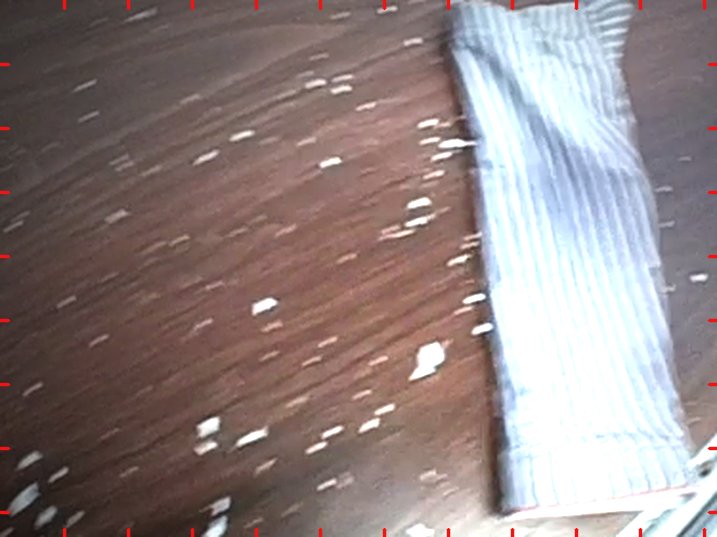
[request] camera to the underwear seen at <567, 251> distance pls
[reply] About 11.1 inches
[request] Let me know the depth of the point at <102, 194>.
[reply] About 9.7 inches
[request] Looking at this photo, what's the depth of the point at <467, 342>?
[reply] About 10.0 inches
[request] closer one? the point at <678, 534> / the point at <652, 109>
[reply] The point at <678, 534>
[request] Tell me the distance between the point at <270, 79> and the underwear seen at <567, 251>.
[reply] About 6.2 inches
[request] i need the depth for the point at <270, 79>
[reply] About 11.4 inches
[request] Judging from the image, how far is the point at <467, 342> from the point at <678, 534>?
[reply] About 5.1 inches
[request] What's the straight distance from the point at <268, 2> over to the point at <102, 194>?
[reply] About 5.3 inches
